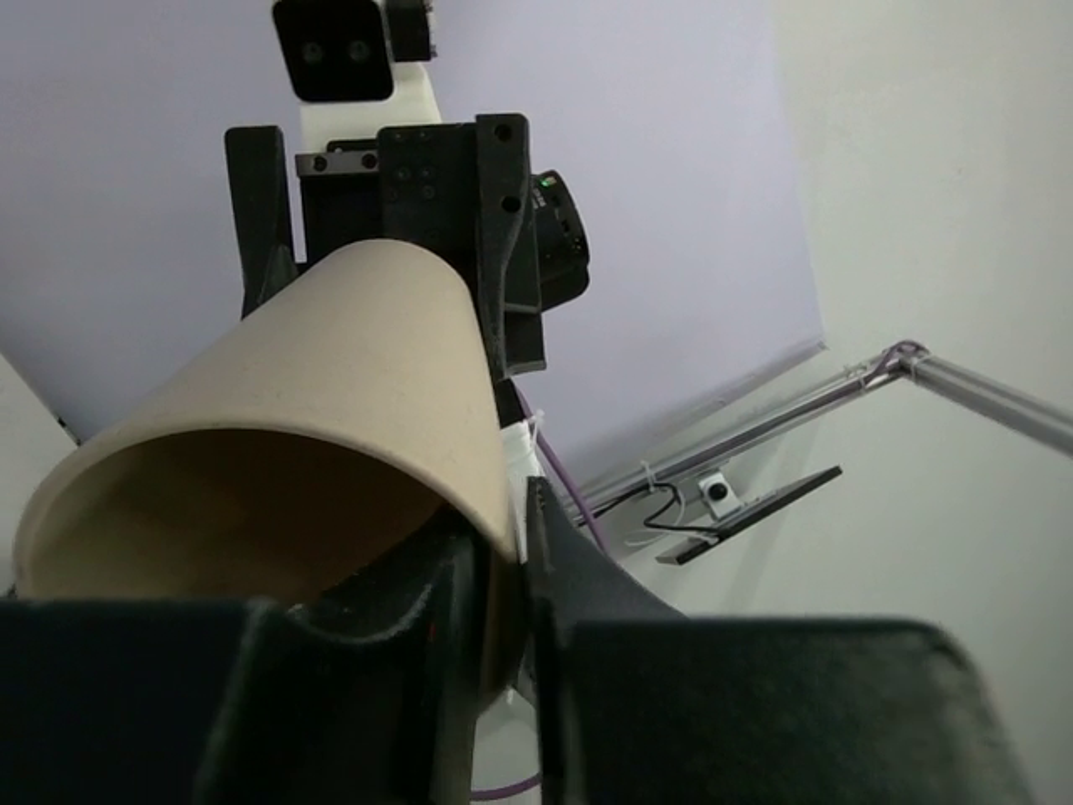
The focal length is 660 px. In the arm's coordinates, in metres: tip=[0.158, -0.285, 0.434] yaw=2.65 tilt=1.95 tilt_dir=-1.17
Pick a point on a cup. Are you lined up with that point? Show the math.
Cup: at (319, 386)
Spot straight below the gripper: (282, 597)
Offset right in the picture ≈ -0.029 m (measured in the arm's xy plane; from this camera angle, the point appears right of the landing spot)
Offset up in the picture ≈ -0.047 m (measured in the arm's xy plane; from this camera angle, the point appears above the landing spot)
Picture right, in the arm's axes = (cos(yaw), sin(yaw)) = (cos(2.65), sin(2.65)) = (-0.882, 0.472)
Picture up, in the arm's axes = (-sin(yaw), cos(yaw)) = (-0.472, -0.882)
Move = offset right × picture right + offset up × picture up = -0.029 × (-0.882, 0.472) + (-0.047) × (-0.472, -0.882) = (0.048, 0.028) m
Goal = tip + move = (0.158, -0.285) + (0.048, 0.028) = (0.206, -0.257) m
Distance to move = √(0.048² + 0.028²) = 0.056 m
Lined up (within 0.02 m)? 0.056 ≥ 0.02, so no
